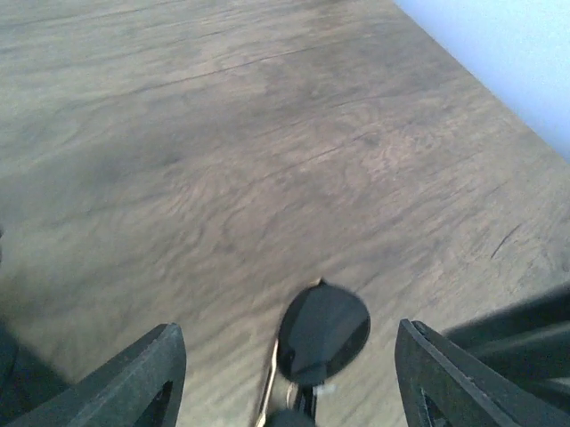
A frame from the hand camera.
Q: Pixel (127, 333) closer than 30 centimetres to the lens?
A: Yes.
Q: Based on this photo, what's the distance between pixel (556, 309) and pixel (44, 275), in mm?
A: 245 millimetres.
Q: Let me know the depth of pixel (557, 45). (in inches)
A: 17.3 inches.
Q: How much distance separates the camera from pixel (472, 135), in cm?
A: 40.2 centimetres.
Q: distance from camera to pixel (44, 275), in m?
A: 0.196 metres.
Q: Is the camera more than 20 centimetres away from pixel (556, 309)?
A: No.
